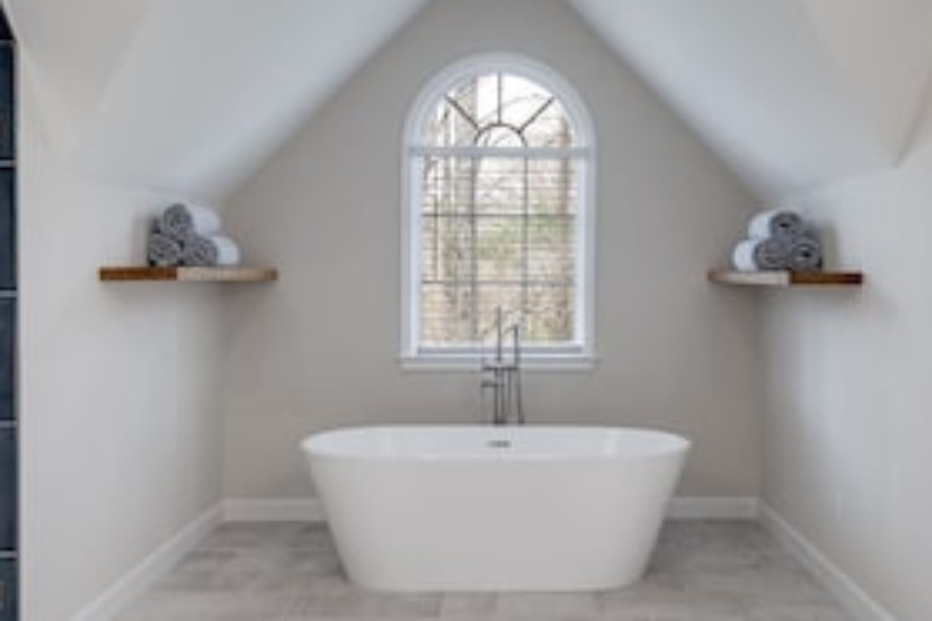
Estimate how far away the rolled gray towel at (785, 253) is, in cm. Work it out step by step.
Endpoints: (756, 255), (823, 253)
True span ≈ 28.3 cm
Span in pixels = √((823 - 756)² + (255 - 253)²) = 67 px
Focal length ≈ 1050 px
Depth = focal length × true span / span in pixels = 1050 × 28.3 / 67 = 443.5 cm
